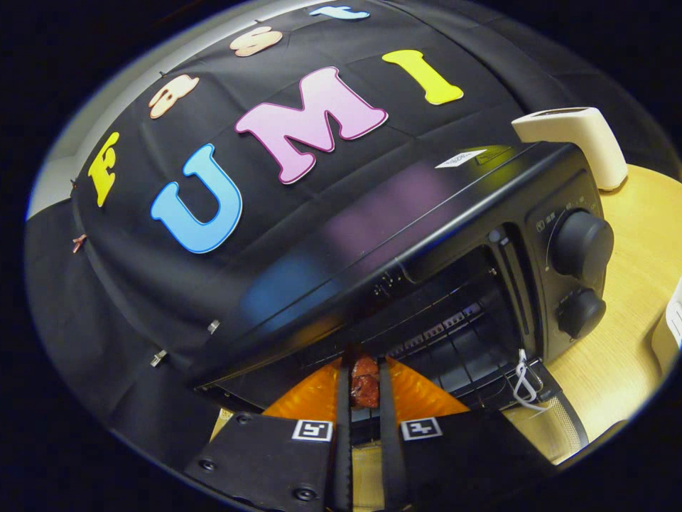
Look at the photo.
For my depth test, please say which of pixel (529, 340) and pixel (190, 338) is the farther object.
That's pixel (190, 338).
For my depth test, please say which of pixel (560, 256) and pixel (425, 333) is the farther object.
That's pixel (425, 333).
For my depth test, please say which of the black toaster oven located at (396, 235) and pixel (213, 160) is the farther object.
That's pixel (213, 160).
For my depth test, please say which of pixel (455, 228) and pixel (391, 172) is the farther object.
That's pixel (391, 172).
